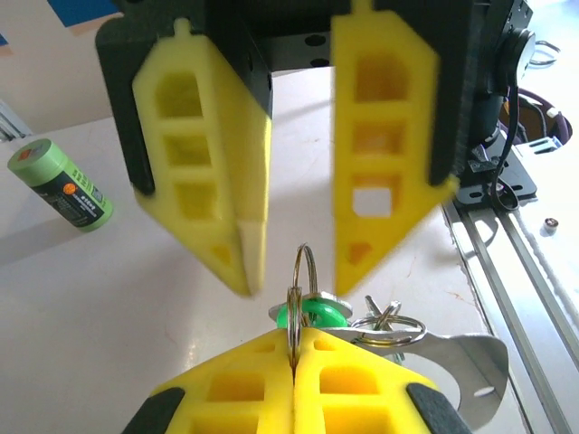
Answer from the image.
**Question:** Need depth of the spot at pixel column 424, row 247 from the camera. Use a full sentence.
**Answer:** The spot at pixel column 424, row 247 is at a depth of 31.1 centimetres.

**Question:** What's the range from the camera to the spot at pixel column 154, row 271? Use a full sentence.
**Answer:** The distance from the camera to the spot at pixel column 154, row 271 is 36.7 centimetres.

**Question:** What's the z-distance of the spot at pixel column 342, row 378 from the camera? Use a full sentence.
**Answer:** In camera coordinates, the spot at pixel column 342, row 378 has a depth of 7.2 centimetres.

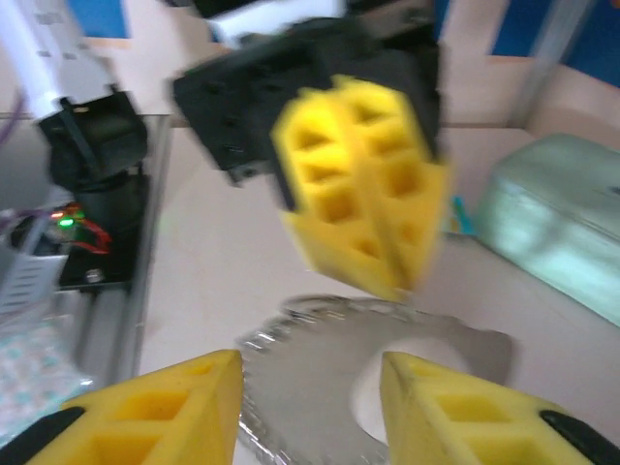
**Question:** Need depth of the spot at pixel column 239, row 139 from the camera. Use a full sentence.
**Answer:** The spot at pixel column 239, row 139 is at a depth of 14.6 centimetres.

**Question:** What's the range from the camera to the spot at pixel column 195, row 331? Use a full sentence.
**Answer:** The distance from the camera to the spot at pixel column 195, row 331 is 34.0 centimetres.

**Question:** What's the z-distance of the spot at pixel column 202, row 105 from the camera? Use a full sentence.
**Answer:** In camera coordinates, the spot at pixel column 202, row 105 has a depth of 13.1 centimetres.

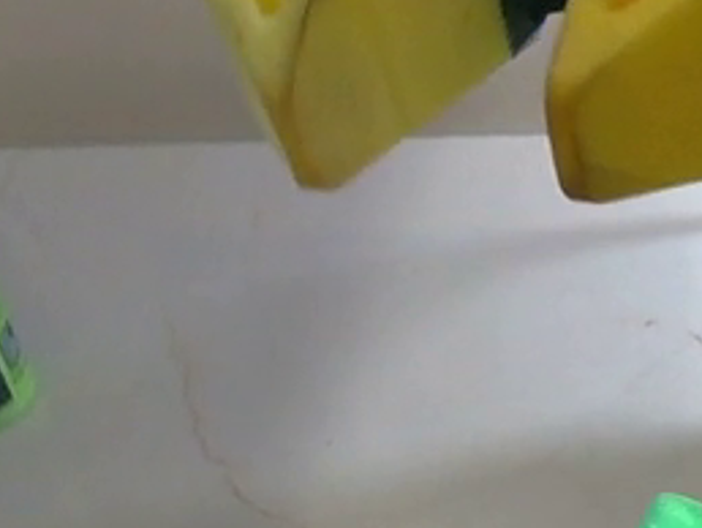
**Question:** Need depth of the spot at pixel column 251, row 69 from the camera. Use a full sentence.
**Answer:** The spot at pixel column 251, row 69 is at a depth of 10.9 centimetres.

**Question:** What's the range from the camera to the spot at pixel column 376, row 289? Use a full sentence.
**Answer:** The distance from the camera to the spot at pixel column 376, row 289 is 51.3 centimetres.

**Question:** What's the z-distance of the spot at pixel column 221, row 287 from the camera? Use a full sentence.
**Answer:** In camera coordinates, the spot at pixel column 221, row 287 has a depth of 53.7 centimetres.

